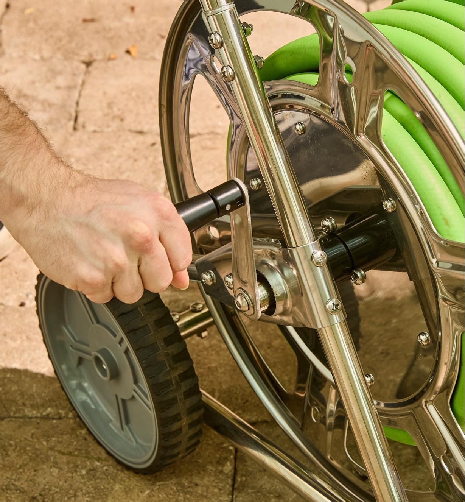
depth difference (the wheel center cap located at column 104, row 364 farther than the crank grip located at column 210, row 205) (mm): 215
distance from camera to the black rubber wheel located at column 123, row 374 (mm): 860
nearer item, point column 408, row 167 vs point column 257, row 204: point column 408, row 167
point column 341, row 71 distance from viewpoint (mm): 649
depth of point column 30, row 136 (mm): 664
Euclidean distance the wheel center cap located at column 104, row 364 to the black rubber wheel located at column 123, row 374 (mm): 19
